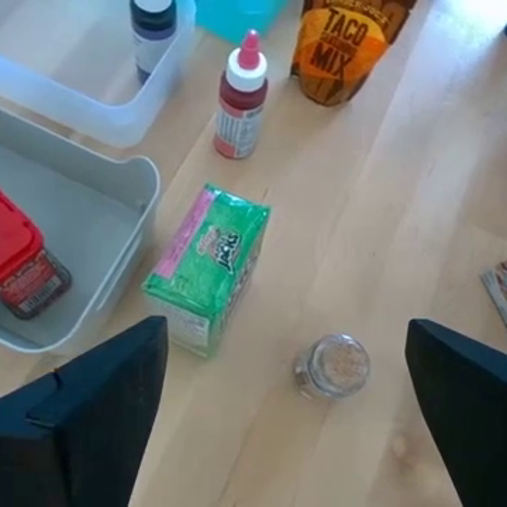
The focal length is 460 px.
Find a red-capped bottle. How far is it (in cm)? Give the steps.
Position in the image: (244, 79)
Edge pixels: (219, 91), (266, 96)
Apparent size = √((266 − 219)² + (96 − 91)²) = 47 px
True size ≈ 3.3 cm
Depth = focal length × true size ÷ apparent size = 460 × 3.3 ÷ 47 = 32.3 cm
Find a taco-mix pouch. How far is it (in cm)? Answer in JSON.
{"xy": [349, 28], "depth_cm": 35.4}
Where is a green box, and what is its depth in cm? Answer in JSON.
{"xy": [197, 280], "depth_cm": 22.4}
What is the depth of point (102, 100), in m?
0.395
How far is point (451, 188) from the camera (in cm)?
41.0
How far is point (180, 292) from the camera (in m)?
0.222
